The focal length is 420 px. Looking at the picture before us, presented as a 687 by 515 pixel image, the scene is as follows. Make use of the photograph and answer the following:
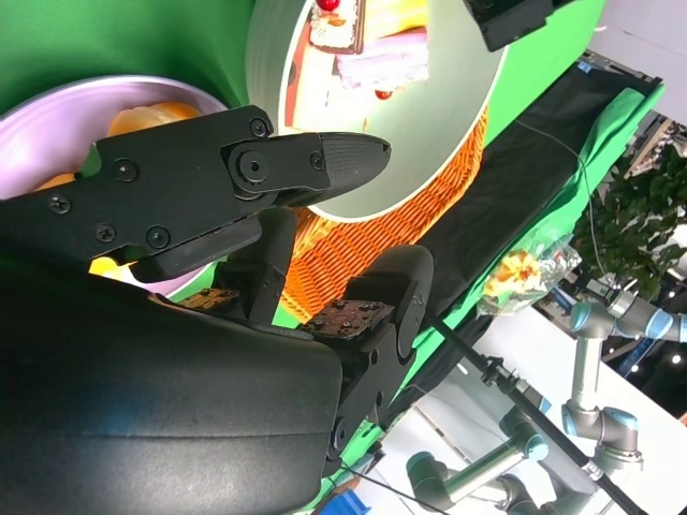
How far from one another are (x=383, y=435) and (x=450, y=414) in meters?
0.39

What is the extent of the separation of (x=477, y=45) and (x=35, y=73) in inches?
11.68

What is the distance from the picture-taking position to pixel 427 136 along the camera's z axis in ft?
1.20

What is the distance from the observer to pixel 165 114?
25.2cm

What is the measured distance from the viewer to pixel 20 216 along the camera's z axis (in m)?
0.06

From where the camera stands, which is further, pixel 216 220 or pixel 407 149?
pixel 407 149

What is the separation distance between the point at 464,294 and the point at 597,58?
73.7 cm

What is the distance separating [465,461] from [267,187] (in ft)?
5.81

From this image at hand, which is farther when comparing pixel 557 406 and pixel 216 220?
pixel 557 406

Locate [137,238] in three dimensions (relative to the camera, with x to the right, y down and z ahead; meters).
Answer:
(-0.036, -0.003, 0.071)

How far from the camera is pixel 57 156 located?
24.1 centimetres

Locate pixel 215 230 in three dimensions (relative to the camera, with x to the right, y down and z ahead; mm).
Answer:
(-26, -5, 81)

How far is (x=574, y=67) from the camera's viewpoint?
1086 mm

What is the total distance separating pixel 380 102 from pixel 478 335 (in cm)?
113.0

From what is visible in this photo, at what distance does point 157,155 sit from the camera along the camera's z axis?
0.241 feet

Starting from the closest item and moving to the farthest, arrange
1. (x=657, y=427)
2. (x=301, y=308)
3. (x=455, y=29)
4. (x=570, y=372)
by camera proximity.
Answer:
(x=455, y=29)
(x=301, y=308)
(x=657, y=427)
(x=570, y=372)

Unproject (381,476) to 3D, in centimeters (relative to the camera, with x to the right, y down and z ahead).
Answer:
(12.9, 90.0, 169.0)

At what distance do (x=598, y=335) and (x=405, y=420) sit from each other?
786 millimetres

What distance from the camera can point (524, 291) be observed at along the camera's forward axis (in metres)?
1.01

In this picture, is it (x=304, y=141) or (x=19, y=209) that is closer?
(x=19, y=209)

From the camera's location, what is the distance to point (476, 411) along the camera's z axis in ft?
5.05

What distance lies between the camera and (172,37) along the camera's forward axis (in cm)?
25.6

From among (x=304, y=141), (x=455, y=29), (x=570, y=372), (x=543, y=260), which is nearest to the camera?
(x=304, y=141)
